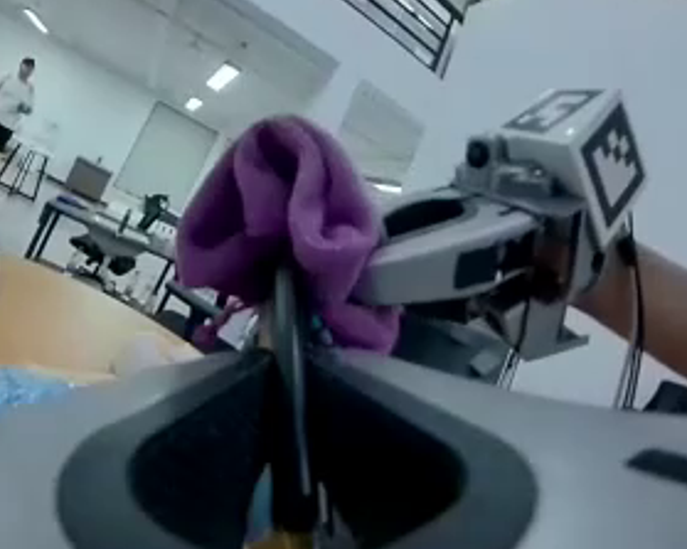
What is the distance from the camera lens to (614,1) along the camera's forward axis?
1749 mm

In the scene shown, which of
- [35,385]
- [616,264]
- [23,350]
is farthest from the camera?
[23,350]

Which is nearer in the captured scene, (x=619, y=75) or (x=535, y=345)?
(x=535, y=345)

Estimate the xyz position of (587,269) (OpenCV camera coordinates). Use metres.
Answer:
(0.132, 0.003, 0.192)

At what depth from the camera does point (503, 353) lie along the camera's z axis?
1408 mm

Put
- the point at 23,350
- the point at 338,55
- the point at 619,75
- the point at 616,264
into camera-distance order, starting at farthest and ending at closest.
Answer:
the point at 338,55 → the point at 619,75 → the point at 23,350 → the point at 616,264

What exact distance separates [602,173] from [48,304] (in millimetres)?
826

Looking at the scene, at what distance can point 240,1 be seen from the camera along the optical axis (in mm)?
1940

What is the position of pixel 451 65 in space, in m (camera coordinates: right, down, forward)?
(1.006, -1.757, 2.862)

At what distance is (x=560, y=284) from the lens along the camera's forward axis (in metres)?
0.196

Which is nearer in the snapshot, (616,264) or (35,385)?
(616,264)

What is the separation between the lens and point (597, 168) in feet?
0.564

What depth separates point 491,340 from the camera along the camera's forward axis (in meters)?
1.367

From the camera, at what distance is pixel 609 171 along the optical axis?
17.5 centimetres

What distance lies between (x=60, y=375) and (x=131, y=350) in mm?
117

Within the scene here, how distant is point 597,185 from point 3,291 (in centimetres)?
82.6

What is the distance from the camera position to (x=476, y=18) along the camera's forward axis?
276.2cm

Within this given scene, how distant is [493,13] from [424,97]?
100.5cm

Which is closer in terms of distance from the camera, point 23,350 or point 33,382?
point 33,382

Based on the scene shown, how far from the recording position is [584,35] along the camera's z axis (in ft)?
6.285

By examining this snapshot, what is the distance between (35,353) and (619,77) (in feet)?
8.857

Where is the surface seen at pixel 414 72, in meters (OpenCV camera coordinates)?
(0.630, -1.600, 2.715)

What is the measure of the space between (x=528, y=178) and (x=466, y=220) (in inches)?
1.68
